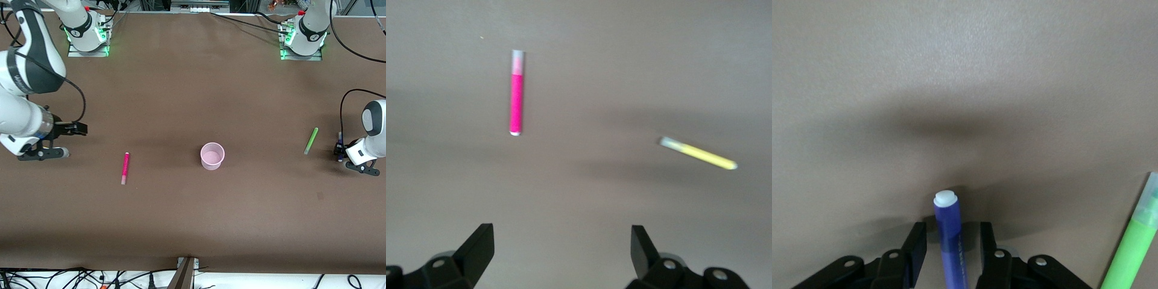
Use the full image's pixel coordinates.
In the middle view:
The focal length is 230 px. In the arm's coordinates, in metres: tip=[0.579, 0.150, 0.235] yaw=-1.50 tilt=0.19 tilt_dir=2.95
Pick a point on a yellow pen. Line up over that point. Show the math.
Yellow pen: at (698, 153)
Going straight down, the gripper lands at: (579, 139)
Offset right in the picture ≈ 0.198 m
Offset up in the picture ≈ -0.024 m
Picture right, in the arm's axes = (cos(yaw), sin(yaw)) = (cos(-1.50), sin(-1.50)) = (0.071, -0.997)
Picture up, in the arm's axes = (-sin(yaw), cos(yaw)) = (0.997, 0.071)
Move = offset right × picture right + offset up × picture up = 0.198 × (0.071, -0.997) + (-0.024) × (0.997, 0.071) = (-0.010, -0.199) m
Target = tip + move = (0.579, 0.150) + (-0.010, -0.199) = (0.569, -0.049) m
Length of the move = √((-0.010)² + (-0.199)²) = 0.199 m
Lined up to begin with (within 0.02 m)? 0.199 ≥ 0.02, so no
